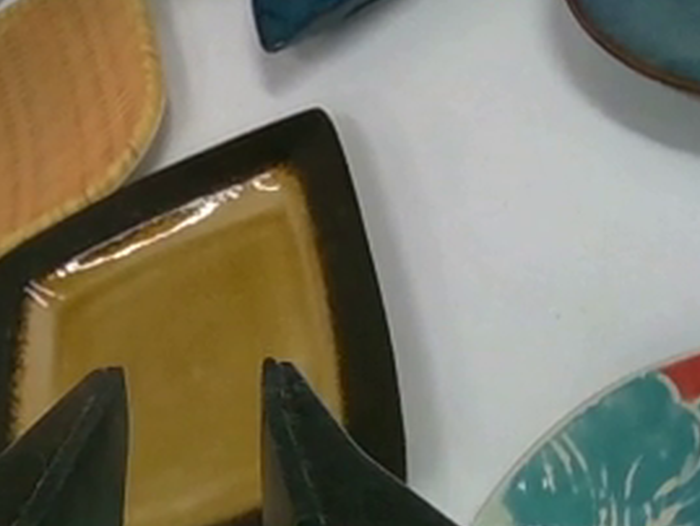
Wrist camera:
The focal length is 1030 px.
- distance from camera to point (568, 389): 36.0 centimetres.
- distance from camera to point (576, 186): 40.1 centimetres.
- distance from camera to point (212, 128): 50.9 centimetres.
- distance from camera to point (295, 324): 41.4 centimetres.
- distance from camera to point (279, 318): 41.9 centimetres.
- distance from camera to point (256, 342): 41.7 centimetres.
